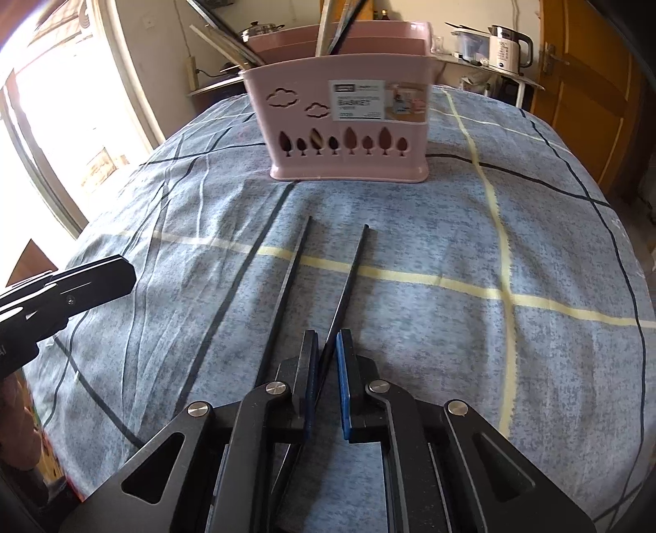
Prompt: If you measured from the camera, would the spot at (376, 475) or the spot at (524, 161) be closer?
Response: the spot at (376, 475)

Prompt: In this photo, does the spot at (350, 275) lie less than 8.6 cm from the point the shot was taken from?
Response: no

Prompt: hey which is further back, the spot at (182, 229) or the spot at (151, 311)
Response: the spot at (182, 229)

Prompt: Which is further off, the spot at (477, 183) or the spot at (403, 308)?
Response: the spot at (477, 183)

